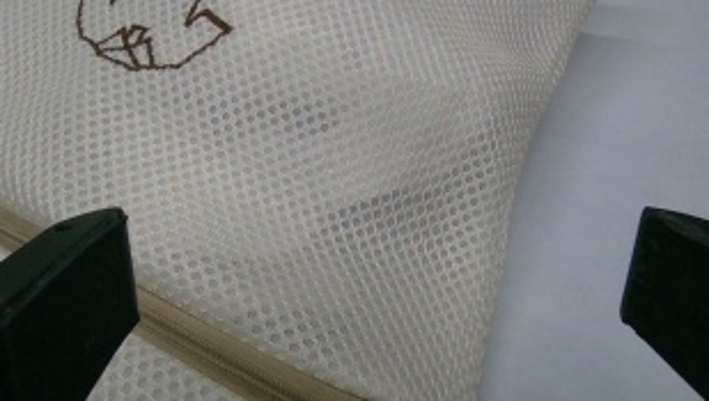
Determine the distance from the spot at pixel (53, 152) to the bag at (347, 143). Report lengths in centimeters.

11cm

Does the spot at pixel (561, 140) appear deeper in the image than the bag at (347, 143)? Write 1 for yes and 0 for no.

1

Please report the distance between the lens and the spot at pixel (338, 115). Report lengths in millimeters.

181mm

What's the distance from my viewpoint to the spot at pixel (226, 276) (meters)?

0.15m

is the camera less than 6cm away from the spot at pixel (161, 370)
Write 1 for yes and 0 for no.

0

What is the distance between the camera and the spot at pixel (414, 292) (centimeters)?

16cm

